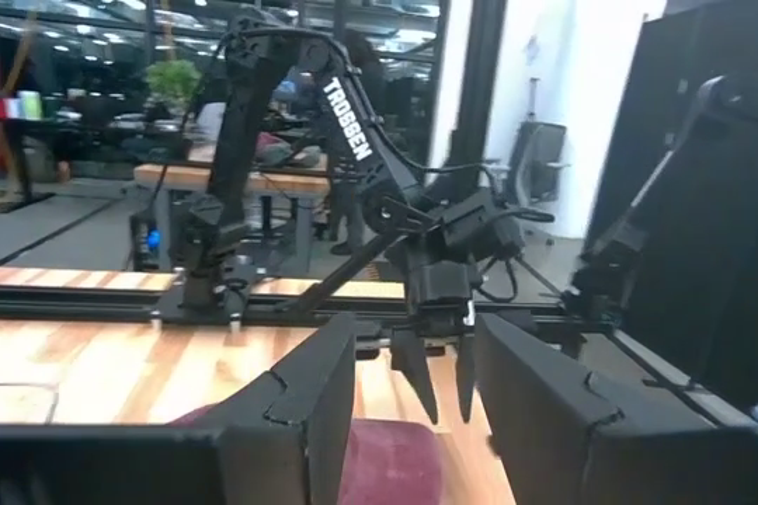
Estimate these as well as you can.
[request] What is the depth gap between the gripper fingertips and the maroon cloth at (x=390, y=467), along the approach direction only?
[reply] About 0.195 meters, forward only.
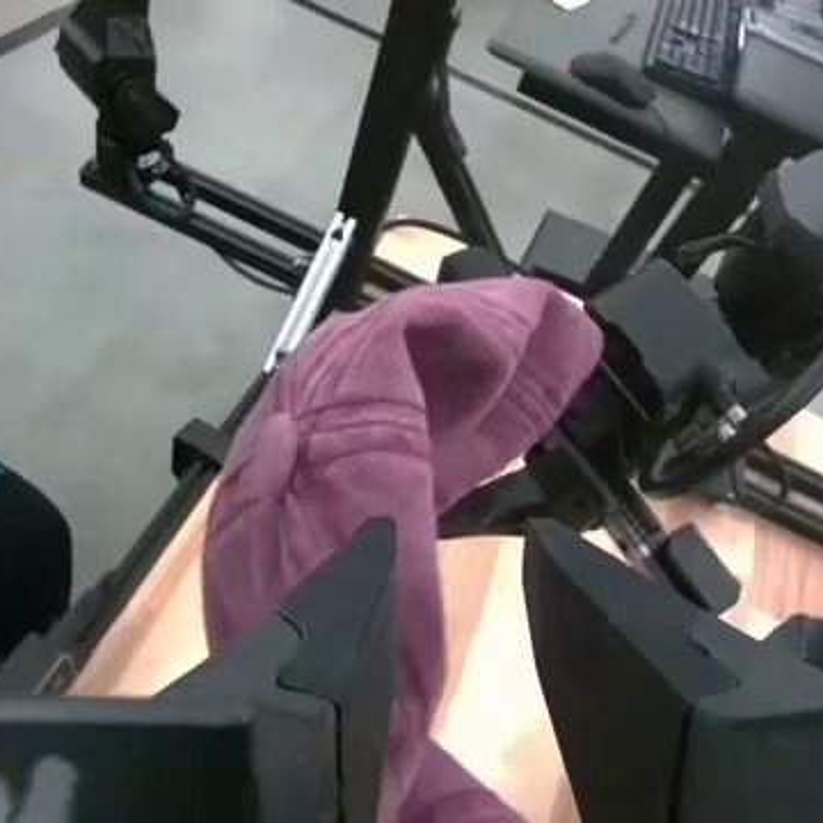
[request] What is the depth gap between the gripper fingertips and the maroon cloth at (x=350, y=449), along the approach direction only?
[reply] About 0.023 meters, forward only.
